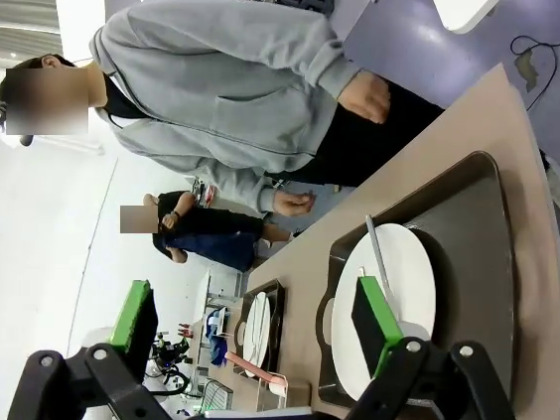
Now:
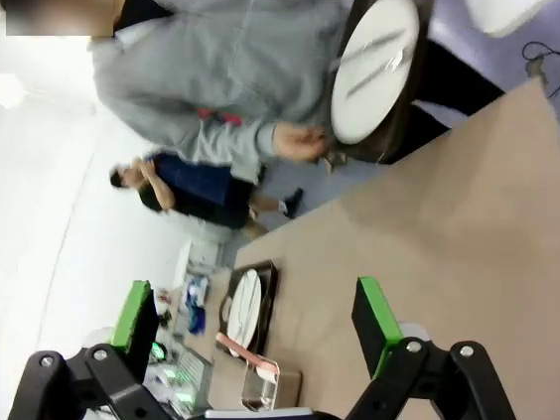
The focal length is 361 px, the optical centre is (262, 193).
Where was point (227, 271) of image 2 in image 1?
[242, 297]
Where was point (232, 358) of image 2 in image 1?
[248, 380]
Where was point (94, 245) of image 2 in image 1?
[113, 284]
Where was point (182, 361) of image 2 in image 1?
[207, 393]
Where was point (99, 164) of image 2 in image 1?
[111, 203]
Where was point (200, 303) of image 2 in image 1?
[219, 332]
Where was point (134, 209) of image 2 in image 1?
[148, 248]
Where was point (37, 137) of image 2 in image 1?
[48, 181]
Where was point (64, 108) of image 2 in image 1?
[72, 151]
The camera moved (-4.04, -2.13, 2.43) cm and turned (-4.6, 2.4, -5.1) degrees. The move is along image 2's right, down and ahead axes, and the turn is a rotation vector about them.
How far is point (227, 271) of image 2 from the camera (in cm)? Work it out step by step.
In image 1: (242, 297)
Lens distortion: small
Corrected for the turn = (242, 297) rotated by (4.6, -2.4, 5.1) degrees = (220, 264)
Shift in x = 220 - 227 = -7 px, too small to triangulate
Depth ~ 227.0 cm
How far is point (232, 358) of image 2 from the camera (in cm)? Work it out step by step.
In image 1: (248, 380)
Lens distortion: too large to triangulate
Depth ~ 102.0 cm
